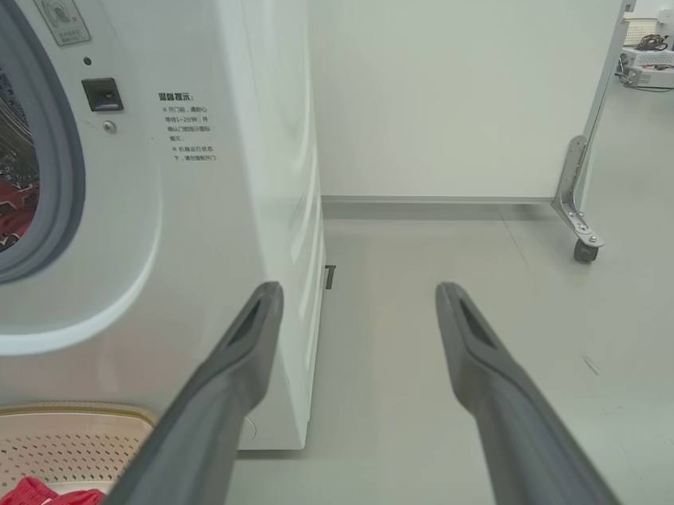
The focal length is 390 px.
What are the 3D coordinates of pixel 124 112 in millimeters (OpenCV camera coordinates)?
(-138, -91, 256)

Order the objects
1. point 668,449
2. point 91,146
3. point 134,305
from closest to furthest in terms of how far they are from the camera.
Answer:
point 91,146
point 134,305
point 668,449

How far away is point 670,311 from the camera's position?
694mm

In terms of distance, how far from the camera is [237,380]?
73 mm

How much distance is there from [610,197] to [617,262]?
324mm

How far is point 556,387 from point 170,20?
0.65m

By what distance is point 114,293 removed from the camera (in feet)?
1.14

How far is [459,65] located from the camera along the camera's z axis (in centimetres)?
74.2

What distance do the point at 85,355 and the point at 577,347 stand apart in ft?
2.27

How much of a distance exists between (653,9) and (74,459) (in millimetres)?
3229

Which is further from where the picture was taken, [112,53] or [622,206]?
[622,206]

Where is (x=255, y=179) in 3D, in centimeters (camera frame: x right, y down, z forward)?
(-5.7, -5.1, 27.5)

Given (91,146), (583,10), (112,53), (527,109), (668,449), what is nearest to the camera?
(112,53)

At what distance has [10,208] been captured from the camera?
38.2 cm

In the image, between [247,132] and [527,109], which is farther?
[527,109]

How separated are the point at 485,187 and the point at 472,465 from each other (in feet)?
2.02

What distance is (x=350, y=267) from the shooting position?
826 mm

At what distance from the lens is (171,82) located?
0.23 m

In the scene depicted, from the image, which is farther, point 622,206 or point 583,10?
point 622,206

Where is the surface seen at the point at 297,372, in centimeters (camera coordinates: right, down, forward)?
(-4.5, 13.6, 44.6)

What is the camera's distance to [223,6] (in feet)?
0.70

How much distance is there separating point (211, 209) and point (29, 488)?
43.2 centimetres

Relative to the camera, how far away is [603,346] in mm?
636
